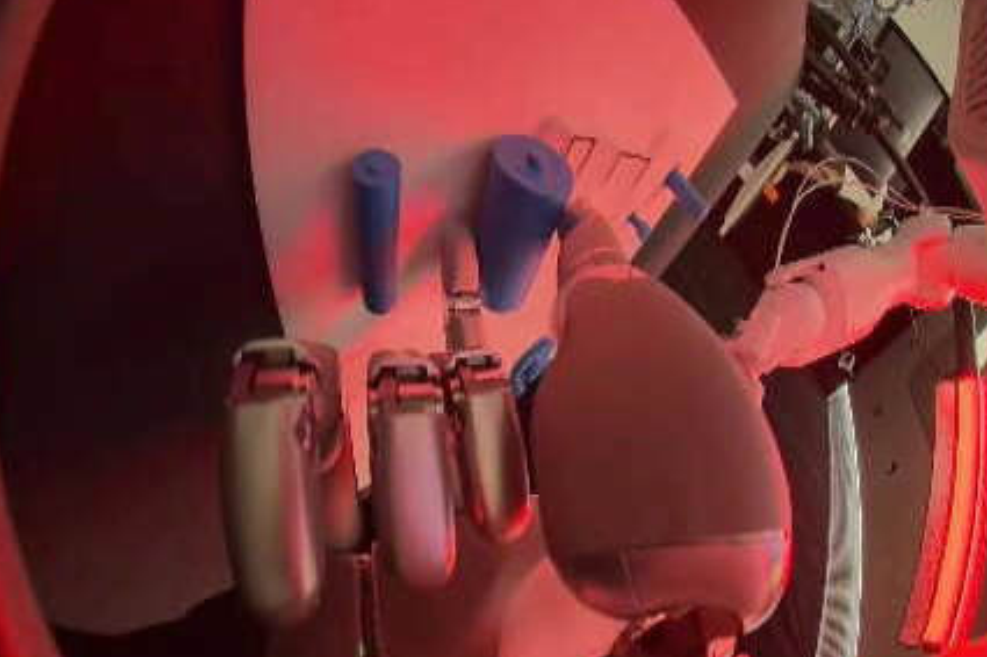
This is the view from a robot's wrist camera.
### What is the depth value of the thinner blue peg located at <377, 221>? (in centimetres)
Estimated at 8.4 cm.

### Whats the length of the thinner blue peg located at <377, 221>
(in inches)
My estimate is 2.0 in.

